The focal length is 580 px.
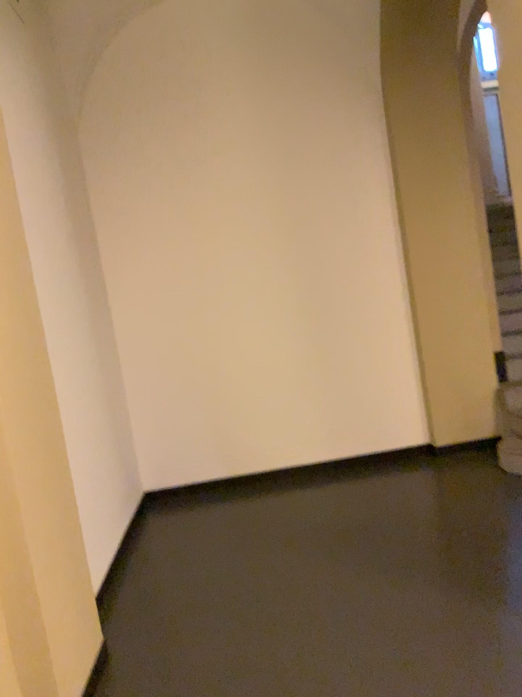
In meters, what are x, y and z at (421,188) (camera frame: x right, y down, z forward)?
(1.22, -1.15, 4.38)

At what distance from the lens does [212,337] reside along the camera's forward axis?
450 centimetres

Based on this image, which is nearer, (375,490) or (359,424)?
(375,490)

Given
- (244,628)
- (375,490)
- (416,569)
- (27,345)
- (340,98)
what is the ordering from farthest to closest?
(340,98)
(375,490)
(416,569)
(244,628)
(27,345)

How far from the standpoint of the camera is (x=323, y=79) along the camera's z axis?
4.40 metres

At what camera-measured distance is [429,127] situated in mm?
4324

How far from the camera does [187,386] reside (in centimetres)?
451

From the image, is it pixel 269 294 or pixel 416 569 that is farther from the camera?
pixel 269 294

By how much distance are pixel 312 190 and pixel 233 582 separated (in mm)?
2844

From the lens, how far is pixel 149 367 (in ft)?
14.7

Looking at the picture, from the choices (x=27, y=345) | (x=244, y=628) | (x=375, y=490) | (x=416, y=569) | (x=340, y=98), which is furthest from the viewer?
(x=340, y=98)

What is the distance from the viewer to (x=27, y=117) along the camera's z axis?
8.76 ft

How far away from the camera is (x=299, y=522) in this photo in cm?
377

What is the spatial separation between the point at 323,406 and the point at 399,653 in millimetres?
2394

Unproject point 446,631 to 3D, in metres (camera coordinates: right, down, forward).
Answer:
(0.76, 1.19, 2.38)

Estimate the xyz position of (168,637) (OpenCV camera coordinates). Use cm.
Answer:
(-42, 136, 267)

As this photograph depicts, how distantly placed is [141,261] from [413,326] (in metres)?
2.15

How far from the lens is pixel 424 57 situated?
4.27m

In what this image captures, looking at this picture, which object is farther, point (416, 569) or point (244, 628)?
point (416, 569)

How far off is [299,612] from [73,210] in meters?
2.72

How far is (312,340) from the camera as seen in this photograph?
4523 millimetres

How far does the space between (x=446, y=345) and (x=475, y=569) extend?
1945 millimetres

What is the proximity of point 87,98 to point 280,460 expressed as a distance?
3112 millimetres
